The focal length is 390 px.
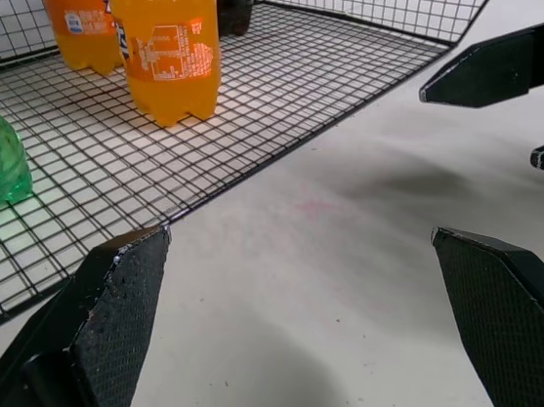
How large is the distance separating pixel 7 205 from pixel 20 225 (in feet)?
0.055

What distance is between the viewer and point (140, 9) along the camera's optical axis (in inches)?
8.09

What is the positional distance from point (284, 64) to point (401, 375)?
276 millimetres

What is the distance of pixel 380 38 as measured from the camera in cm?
38.8

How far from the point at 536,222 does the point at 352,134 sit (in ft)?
0.370

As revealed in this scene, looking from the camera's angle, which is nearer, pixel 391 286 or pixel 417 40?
pixel 391 286

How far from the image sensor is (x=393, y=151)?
0.232 m

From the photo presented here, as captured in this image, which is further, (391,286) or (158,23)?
(158,23)

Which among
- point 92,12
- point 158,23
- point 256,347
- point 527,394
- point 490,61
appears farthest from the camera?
point 92,12

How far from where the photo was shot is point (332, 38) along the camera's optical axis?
0.387 meters

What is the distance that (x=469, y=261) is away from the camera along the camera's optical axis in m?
0.086

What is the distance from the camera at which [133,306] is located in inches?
3.04

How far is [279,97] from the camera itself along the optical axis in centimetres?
28.8

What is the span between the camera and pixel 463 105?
175mm

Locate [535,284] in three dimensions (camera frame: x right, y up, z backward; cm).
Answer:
(4.6, -1.4, -6.7)

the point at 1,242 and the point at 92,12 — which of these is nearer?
the point at 1,242

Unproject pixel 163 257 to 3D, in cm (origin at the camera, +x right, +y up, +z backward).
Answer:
(-2.8, -1.4, -9.7)

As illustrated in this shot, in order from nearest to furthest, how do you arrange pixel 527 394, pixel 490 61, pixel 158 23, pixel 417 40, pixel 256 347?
pixel 527 394 < pixel 256 347 < pixel 490 61 < pixel 158 23 < pixel 417 40

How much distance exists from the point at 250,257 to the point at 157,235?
7.5 centimetres

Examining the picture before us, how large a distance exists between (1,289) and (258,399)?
0.112 metres

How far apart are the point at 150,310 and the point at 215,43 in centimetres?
19.2

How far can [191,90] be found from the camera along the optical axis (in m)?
0.237

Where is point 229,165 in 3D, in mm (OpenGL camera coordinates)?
(-24, 21, -219)
